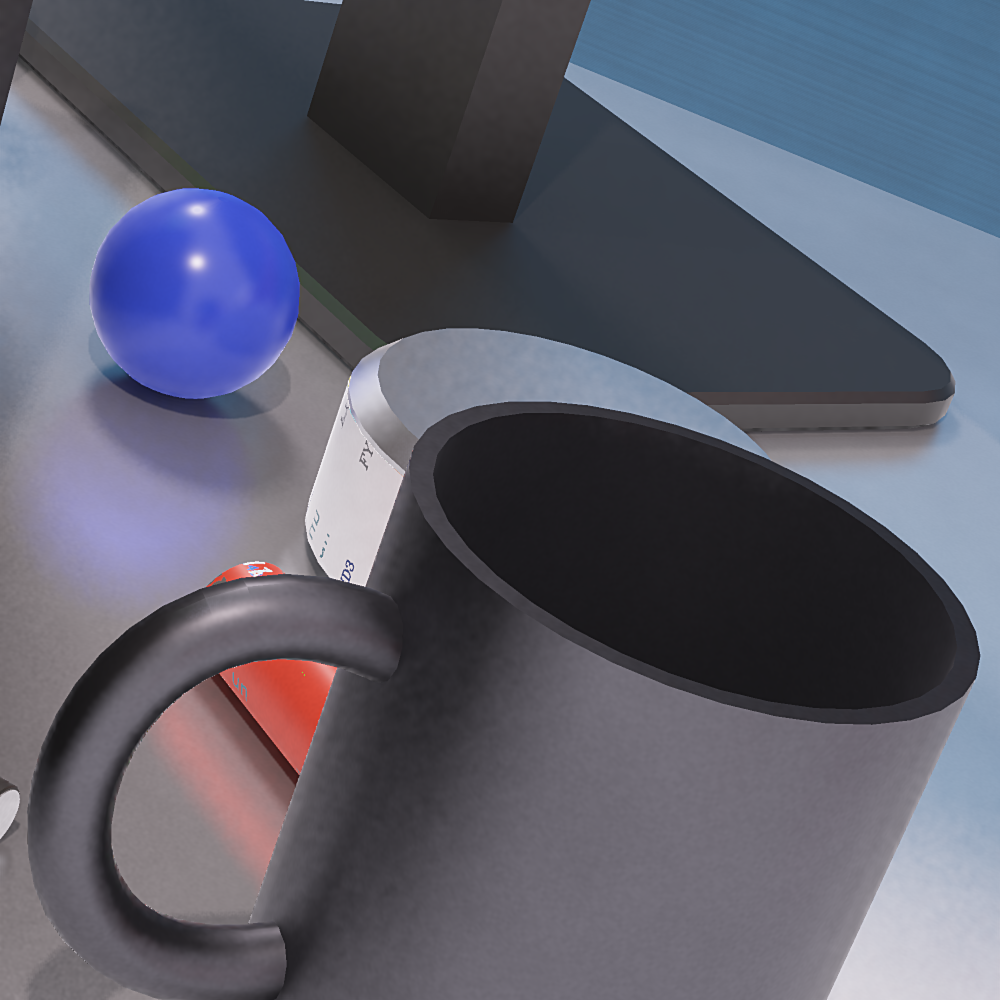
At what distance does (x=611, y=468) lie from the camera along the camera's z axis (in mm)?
366

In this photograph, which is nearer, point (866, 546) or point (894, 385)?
point (866, 546)

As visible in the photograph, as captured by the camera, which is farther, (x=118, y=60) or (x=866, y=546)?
(x=118, y=60)

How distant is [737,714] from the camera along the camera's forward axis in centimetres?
30.3

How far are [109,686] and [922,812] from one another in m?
0.21

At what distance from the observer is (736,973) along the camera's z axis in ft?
1.06

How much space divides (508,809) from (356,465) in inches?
6.52

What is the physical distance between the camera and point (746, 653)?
1.223 ft

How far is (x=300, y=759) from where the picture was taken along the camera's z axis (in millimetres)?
416

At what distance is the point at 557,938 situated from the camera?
0.32 metres

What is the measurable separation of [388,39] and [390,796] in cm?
35.0

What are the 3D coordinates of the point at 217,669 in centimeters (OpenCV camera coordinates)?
(-3.2, 1.9, 31.4)

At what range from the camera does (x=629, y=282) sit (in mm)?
639

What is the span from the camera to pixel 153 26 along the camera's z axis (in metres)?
0.69

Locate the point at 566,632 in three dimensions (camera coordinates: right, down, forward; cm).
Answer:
(0.7, 1.5, 30.5)

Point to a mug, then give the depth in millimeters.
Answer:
(544, 741), 308 millimeters

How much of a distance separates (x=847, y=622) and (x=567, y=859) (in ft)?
0.22

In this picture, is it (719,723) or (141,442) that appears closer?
(719,723)
